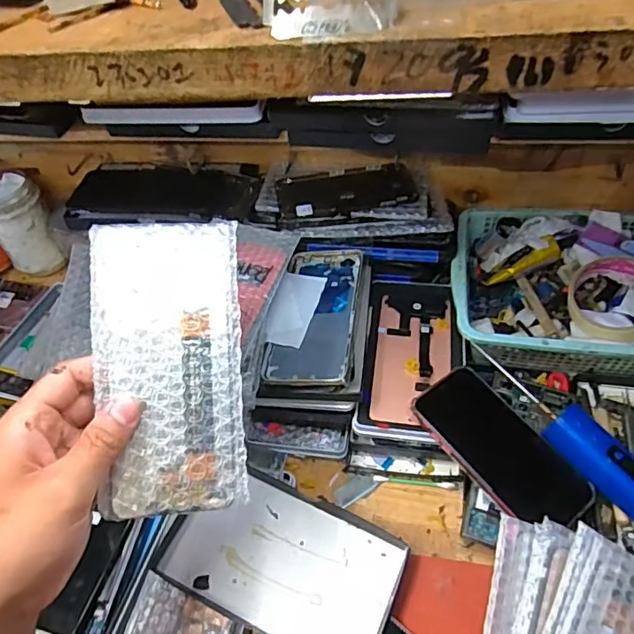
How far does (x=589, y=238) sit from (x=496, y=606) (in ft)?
1.287

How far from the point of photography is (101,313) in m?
0.314

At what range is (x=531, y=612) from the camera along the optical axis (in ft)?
1.043

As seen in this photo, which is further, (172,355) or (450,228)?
(450,228)

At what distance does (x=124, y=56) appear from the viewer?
178mm

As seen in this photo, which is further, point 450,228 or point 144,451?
point 450,228

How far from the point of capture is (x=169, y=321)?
32.3 centimetres

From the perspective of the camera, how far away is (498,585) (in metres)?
0.332

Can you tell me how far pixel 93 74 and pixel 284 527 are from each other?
364mm

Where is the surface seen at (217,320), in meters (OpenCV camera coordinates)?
(-0.062, 0.002, 0.329)

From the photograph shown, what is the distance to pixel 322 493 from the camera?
18.94 inches

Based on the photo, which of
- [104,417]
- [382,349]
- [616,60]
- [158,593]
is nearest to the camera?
[616,60]

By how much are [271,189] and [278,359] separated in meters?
0.187

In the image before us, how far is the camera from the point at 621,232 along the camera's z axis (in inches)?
22.10

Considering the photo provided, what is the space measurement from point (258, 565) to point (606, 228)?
479mm

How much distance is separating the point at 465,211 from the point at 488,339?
0.175 metres

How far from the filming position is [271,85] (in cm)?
17.8

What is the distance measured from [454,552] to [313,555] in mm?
117

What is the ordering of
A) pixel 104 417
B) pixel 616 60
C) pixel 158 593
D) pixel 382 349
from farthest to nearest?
pixel 382 349 → pixel 158 593 → pixel 104 417 → pixel 616 60

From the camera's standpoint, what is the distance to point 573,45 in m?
0.155

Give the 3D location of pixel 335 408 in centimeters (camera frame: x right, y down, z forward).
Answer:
(1.6, 8.1, 46.3)

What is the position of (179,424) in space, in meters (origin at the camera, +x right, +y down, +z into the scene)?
(-0.083, 0.065, 0.318)

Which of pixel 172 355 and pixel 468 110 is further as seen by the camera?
pixel 468 110
